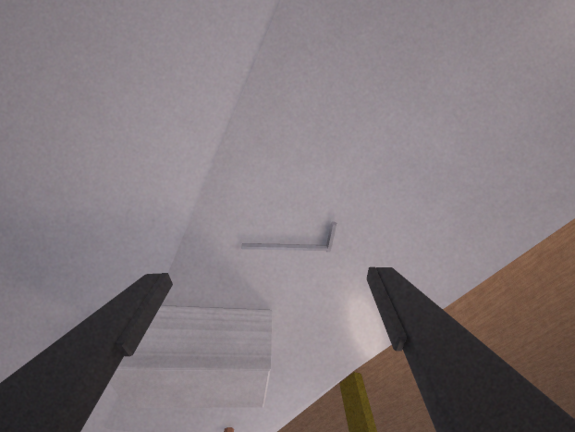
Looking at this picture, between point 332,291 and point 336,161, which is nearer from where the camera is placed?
point 336,161

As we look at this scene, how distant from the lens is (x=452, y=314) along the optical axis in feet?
4.562

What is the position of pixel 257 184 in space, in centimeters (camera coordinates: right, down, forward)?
(-1.6, -1.7, 12.5)

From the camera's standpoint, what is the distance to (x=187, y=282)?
6.48 inches

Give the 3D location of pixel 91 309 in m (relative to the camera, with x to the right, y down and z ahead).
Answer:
(-0.151, 0.072, 0.177)

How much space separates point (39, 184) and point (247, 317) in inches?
5.84

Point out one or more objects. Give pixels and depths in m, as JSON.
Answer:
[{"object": "hex key", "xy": [297, 246], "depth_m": 0.146}]

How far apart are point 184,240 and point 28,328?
0.171 meters

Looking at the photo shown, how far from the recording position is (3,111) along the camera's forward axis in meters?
0.102

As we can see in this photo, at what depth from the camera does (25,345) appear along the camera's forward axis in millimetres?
200

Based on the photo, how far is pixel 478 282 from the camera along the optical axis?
17.7 cm

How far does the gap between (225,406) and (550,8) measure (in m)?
0.287

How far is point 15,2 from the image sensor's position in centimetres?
8.3

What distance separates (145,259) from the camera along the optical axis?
0.152 metres

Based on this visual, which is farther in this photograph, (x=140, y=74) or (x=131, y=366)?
(x=131, y=366)

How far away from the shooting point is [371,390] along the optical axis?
1.960m

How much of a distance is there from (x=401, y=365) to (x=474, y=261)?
205.9cm

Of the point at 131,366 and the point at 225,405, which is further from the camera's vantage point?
the point at 225,405
